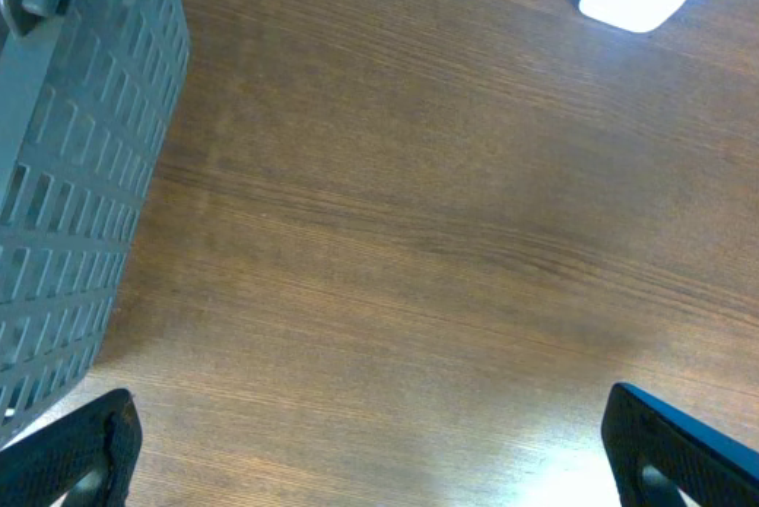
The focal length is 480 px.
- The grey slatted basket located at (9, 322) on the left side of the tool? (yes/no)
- Yes.
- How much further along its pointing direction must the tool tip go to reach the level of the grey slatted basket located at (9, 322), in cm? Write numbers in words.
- Twelve centimetres.
